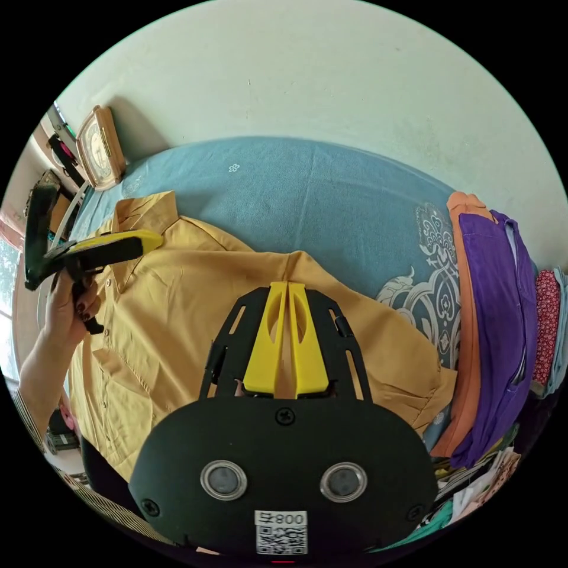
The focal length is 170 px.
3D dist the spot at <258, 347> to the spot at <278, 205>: 9.1 inches
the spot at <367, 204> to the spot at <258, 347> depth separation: 6.2 inches
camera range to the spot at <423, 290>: 7.6 inches
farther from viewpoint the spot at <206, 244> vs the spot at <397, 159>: the spot at <397, 159>
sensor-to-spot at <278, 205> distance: 9.6 inches
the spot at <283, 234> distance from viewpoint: 9.1 inches
